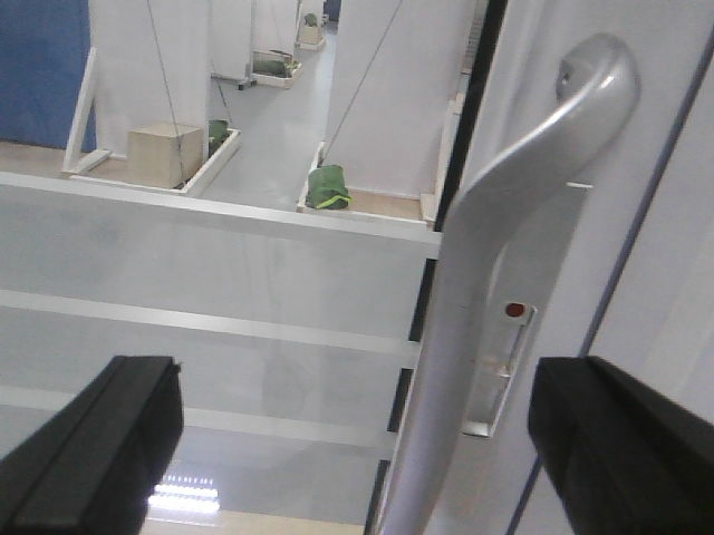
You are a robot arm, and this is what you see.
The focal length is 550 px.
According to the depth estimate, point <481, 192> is 19.8 centimetres from the camera.
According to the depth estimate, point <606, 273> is 27.9 centimetres from the camera.
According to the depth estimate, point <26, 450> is 8.8 centimetres from the camera.
